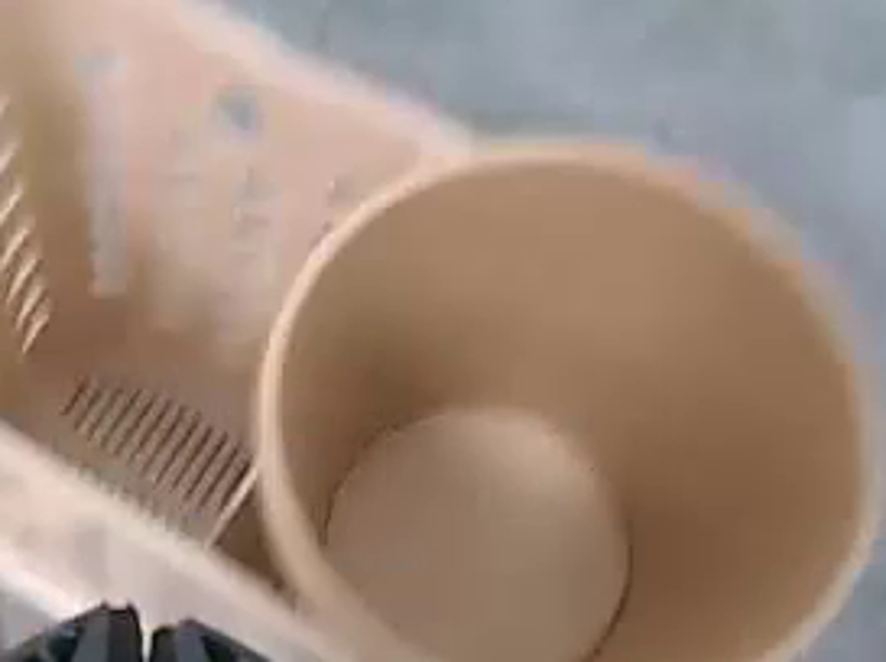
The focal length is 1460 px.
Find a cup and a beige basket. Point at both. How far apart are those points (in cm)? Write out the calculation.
Cup: pixel (572, 462), depth ≈ 25.2 cm
Beige basket: pixel (53, 235), depth ≈ 30.9 cm
Gap across the image ≈ 10.8 cm
Depth gap = 30.9 - 25.2 = 5.7 cm
Distance = √(gap across the image² + depth gap²) = √(10.8² + 5.7²) = 12.2 cm
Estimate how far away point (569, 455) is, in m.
0.252
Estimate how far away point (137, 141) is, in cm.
27.0
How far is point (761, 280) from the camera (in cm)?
19.3
